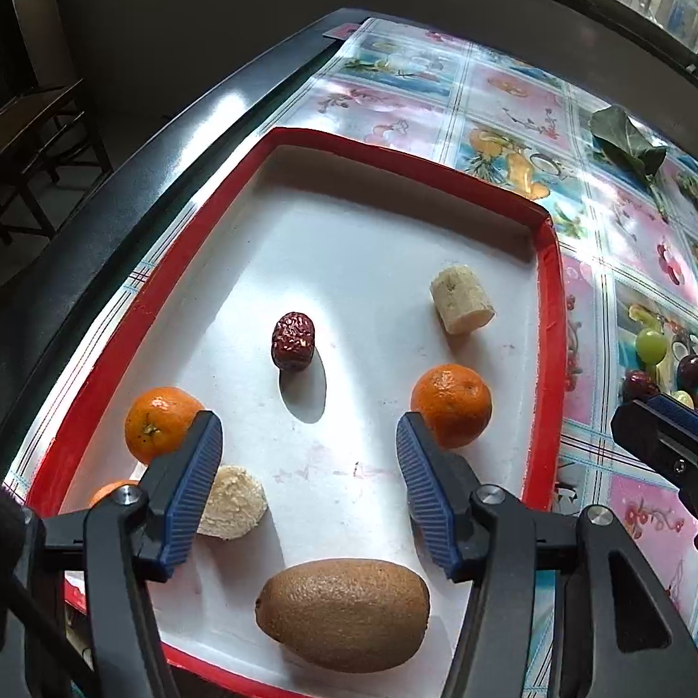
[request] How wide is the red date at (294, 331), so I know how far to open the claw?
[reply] In reality, the red date at (294, 331) is 0.019 meters wide.
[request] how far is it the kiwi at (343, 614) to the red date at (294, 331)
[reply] The estimated distance from the red date at (294, 331) to the kiwi at (343, 614) is 0.121 meters.
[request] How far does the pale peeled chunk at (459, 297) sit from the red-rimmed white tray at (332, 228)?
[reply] Straight-line distance, the red-rimmed white tray at (332, 228) to the pale peeled chunk at (459, 297): 0.091 meters.
